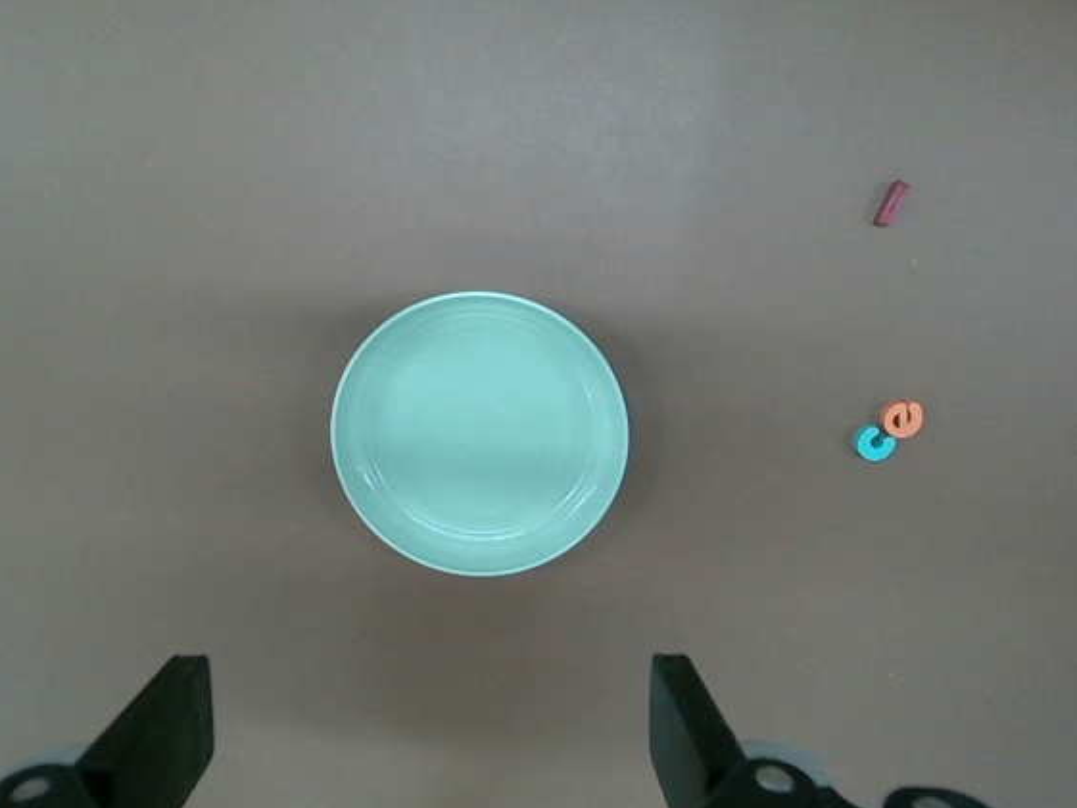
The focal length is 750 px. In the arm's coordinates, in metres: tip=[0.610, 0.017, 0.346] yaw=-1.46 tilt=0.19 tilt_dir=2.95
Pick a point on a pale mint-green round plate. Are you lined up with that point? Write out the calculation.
Pale mint-green round plate: at (480, 421)
Going straight down, the gripper lands at: (493, 345)
Gap right in the image ≈ -0.009 m
Gap up in the image ≈ -0.053 m
Image right, in the arm's axes = (cos(yaw), sin(yaw)) = (cos(-1.46), sin(-1.46)) = (0.111, -0.994)
Image up, in the arm's axes = (-sin(yaw), cos(yaw)) = (0.994, 0.111)
Move = gap right * image right + gap up * image up = -0.009 * (0.111, -0.994) + (-0.053) * (0.994, 0.111) = (-0.054, 0.003) m
New position = tip + move = (0.610, 0.017) + (-0.054, 0.003) = (0.556, 0.020) m
Distance to move = sqrt((-0.054)^2 + 0.003^2) = 0.054 m
Lined up (within 0.02 m)? 0.054 >= 0.02, so no
